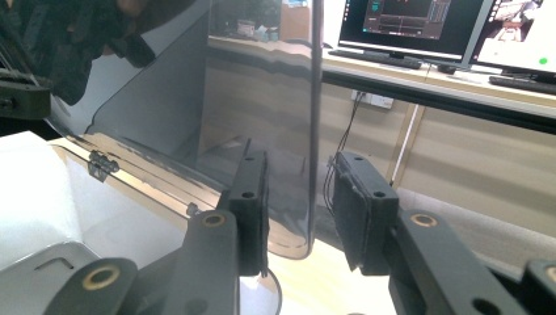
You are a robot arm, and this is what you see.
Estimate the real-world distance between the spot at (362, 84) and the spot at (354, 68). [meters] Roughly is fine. 0.35 m
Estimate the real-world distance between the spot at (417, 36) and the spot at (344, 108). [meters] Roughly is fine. 0.52 m
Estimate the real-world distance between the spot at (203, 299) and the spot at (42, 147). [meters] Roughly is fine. 0.25 m
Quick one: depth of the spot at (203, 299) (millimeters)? 46 mm
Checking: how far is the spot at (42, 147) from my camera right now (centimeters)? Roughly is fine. 22 cm
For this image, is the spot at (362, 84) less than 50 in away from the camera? yes
